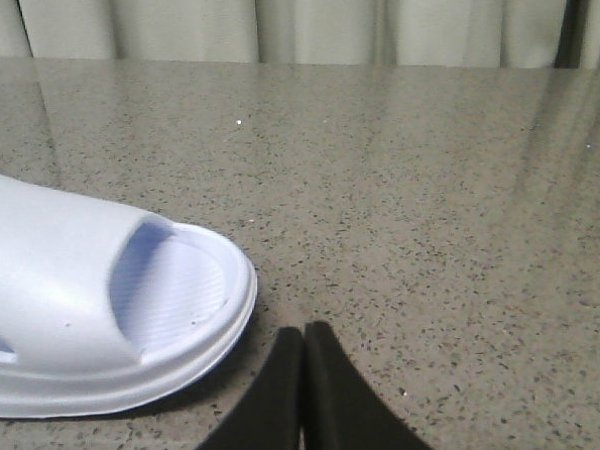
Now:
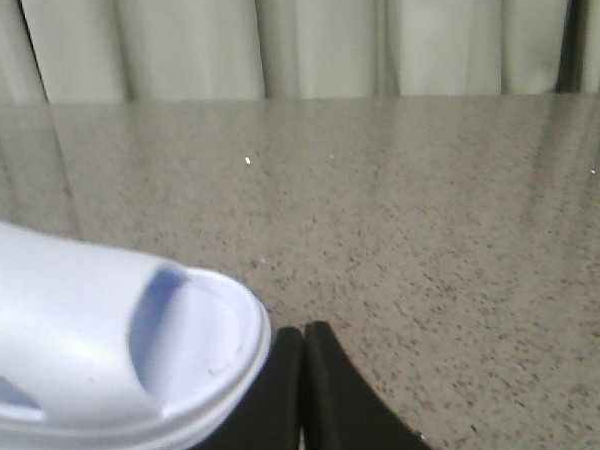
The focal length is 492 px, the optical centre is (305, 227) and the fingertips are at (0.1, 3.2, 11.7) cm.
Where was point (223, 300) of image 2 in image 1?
[210, 255]
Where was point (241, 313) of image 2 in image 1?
[228, 269]
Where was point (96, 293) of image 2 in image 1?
[76, 242]
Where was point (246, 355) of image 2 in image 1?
[231, 308]
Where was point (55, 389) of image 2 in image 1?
[29, 334]
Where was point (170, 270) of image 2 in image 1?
[156, 225]
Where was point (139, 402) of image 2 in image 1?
[117, 349]
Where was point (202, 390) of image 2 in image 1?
[183, 340]
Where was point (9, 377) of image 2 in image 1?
out of view
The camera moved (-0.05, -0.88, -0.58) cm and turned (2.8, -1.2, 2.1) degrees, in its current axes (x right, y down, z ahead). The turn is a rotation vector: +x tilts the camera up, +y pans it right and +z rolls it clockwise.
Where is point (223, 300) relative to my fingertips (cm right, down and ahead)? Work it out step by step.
Match in image 1: (210, 255)
Lens distortion: small
With the camera's turn undone = (210, 255) rotated by (-2.8, 1.2, -2.1) degrees = (222, 282)
Parallax in y = 282 - 300 = -18 px
Pixels from centre = 282 - 227 = 55 px
Depth = (focal length * move down - pixels from centre * move ahead) / parallax = (492 * (-0.88) - 55 * (-0.58)) / (-18) = (-432.96 - (-31.9)) / (-18) = -401.06 / (-18) = 22.3 cm
Right of the camera = (x - centre x) * depth / focal length = (223 - 305) * 22.3 / 492 = -3.7 cm
Down from the camera = (y - centre y) * depth / focal length = (300 - 227) * 22.3 / 492 = 3.3 cm
From the fingertips = (right, down, depth) - fingertips = (-3.7, 3.3, 22.3) - (0.1, 3.2, 11.7) = (-3.8, 0.1, 10.6) cm
Between the fingers? no
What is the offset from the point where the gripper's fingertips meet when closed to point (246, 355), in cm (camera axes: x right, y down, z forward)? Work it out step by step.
Match in image 1: (231, 308)
Lens distortion: small
With the camera's turn undone = (231, 308) rotated by (-2.8, 1.2, -2.1) degrees = (244, 335)
Parallax in y = 335 - 355 = -20 px
Pixels from centre = 335 - 227 = 108 px
Depth = (focal length * move down - pixels from centre * move ahead) / parallax = (492 * (-0.88) - 108 * (-0.58)) / (-20) = (-432.96 - (-62.64)) / (-20) = -370.32 / (-20) = 18.5 cm
Right of the camera = (x - centre x) * depth / focal length = (246 - 305) * 18.5 / 492 = -2.2 cm
Down from the camera = (y - centre y) * depth / focal length = (355 - 227) * 18.5 / 492 = 4.8 cm
From the fingertips = (right, down, depth) - fingertips = (-2.2, 4.8, 18.5) - (0.1, 3.2, 11.7) = (-2.3, 1.6, 6.8) cm
Between the fingers? no
